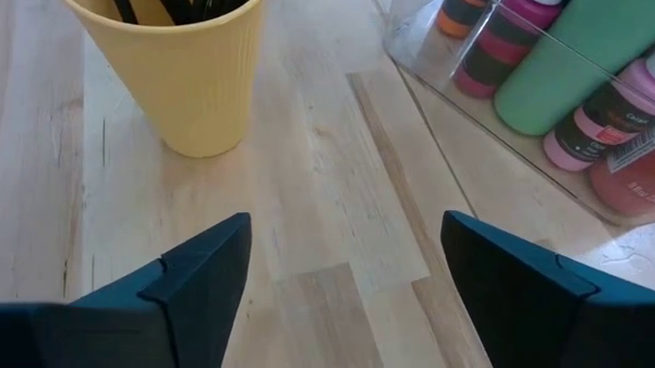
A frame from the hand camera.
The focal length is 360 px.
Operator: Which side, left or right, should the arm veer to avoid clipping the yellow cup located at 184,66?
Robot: Right
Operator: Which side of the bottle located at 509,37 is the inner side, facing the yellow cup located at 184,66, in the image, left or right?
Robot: Left
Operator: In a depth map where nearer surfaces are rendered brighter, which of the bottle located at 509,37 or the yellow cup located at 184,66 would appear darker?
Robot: The bottle
